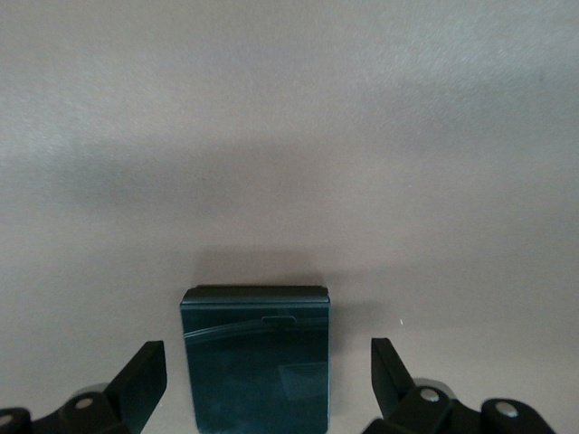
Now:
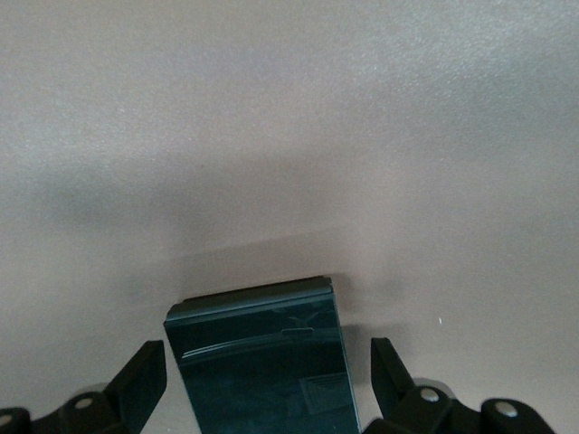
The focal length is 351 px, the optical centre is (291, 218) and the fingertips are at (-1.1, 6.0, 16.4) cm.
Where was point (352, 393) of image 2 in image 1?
[328, 383]
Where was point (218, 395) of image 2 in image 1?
[215, 372]
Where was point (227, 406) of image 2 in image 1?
[221, 383]
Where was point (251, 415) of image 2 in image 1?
[240, 396]
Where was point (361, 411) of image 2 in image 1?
[332, 399]
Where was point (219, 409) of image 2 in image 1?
[213, 384]
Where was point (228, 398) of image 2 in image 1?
[223, 376]
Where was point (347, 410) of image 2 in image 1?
[322, 399]
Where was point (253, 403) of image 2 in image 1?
[242, 386]
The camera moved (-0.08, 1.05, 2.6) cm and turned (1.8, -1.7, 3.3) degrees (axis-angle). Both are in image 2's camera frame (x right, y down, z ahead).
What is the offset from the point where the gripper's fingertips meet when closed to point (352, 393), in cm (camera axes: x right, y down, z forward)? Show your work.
Same point in image 1: (328, 383)
Lens distortion: small, but there's too little parallax to triangulate reliably
Depth ~ 14.4 cm
Right of the camera = (x - centre x) * depth / focal length = (352 - 291) * 14.4 / 351 = 2.5 cm
Down from the camera = (y - centre y) * depth / focal length = (393 - 218) * 14.4 / 351 = 7.2 cm
Offset = (right, down, depth) - fingertips = (2.5, 7.2, 14.4) - (-1.1, 6.0, 16.4) = (3.6, 1.2, -2.0) cm
Would the fingertips close on that exact spot? maybe
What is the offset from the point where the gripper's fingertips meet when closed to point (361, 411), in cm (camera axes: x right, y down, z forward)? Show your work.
Same point in image 1: (332, 399)
Lens distortion: small, but there's too little parallax to triangulate reliably
Depth ~ 16.7 cm
Right of the camera = (x - centre x) * depth / focal length = (361 - 291) * 16.7 / 351 = 3.3 cm
Down from the camera = (y - centre y) * depth / focal length = (411 - 218) * 16.7 / 351 = 9.2 cm
Offset = (right, down, depth) - fingertips = (3.3, 9.2, 16.7) - (-1.1, 6.0, 16.4) = (4.4, 3.2, 0.3) cm
Would the fingertips close on that exact spot? no
